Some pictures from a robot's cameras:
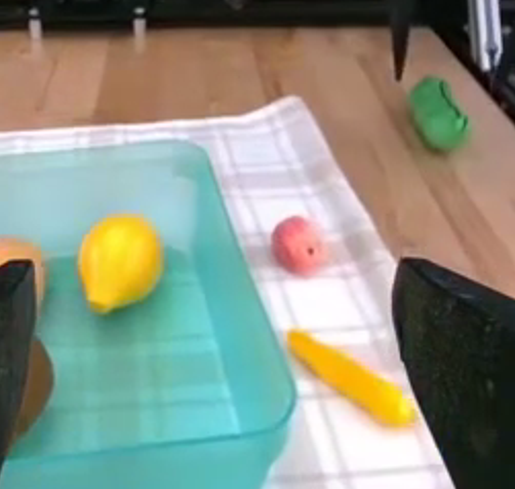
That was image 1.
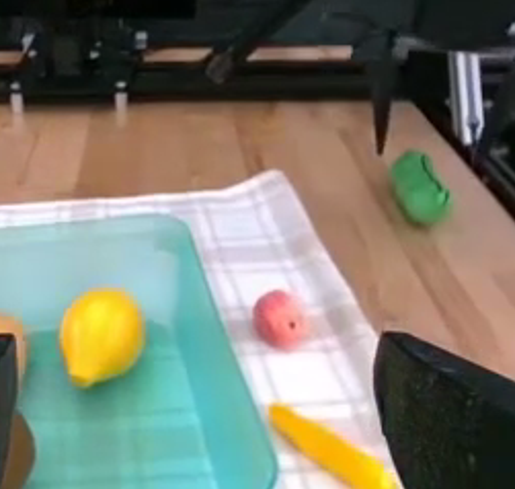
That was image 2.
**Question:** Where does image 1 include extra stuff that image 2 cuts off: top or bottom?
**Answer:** bottom

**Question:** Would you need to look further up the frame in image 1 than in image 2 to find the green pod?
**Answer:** yes

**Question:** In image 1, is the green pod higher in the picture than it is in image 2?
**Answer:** yes

